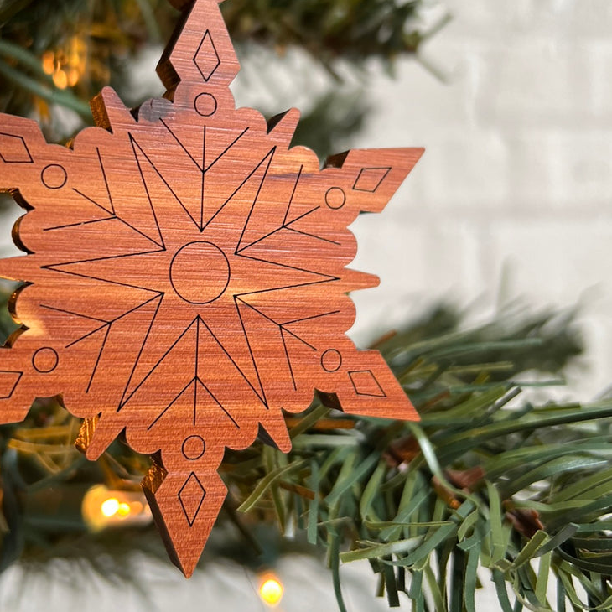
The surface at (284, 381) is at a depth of 19.0 centimeters.
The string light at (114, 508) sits 20.8 centimeters from the camera.
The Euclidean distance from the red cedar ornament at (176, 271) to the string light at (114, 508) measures 4.9 centimeters.
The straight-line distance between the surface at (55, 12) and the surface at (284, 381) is 7.0 centimeters.
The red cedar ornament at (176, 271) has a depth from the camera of 18.4 centimeters.
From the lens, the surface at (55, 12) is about 19.9 centimeters away.
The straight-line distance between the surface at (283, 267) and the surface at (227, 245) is 1.0 centimeters.
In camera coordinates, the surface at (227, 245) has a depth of 18.8 centimeters.
